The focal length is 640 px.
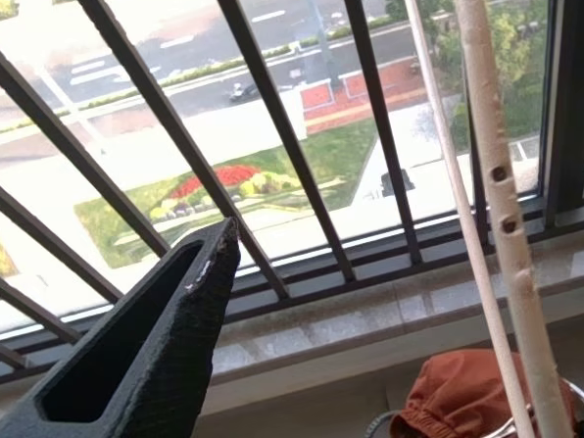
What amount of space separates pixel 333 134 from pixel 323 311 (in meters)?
0.430

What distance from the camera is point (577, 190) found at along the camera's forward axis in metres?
1.089

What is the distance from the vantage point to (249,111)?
0.863 metres

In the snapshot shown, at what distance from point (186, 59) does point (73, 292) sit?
562 mm

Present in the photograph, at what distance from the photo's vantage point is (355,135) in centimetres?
92.1

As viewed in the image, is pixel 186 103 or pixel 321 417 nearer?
pixel 186 103

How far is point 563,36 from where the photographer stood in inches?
31.82

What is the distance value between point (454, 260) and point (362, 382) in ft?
1.300

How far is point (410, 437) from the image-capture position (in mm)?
892

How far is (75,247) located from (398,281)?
0.555m

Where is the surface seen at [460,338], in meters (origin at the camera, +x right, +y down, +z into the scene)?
(0.342, 0.243, 1.263)

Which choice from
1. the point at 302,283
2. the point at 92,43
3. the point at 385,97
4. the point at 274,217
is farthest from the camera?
the point at 302,283

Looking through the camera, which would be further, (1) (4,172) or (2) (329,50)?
(1) (4,172)

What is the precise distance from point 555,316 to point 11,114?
40.59 inches

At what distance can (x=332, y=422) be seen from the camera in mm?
1382

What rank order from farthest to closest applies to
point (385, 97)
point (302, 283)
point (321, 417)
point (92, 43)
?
1. point (321, 417)
2. point (302, 283)
3. point (385, 97)
4. point (92, 43)

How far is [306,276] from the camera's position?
121.8 centimetres

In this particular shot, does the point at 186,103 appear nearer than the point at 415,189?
Yes

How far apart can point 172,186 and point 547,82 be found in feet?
1.841

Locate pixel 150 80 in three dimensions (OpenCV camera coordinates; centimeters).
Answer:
(-15.5, -15.6, 78.9)

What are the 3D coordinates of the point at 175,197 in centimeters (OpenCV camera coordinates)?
(-16.2, -3.0, 98.8)

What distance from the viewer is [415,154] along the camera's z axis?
99.0 cm

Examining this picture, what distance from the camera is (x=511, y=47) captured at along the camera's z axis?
837 millimetres
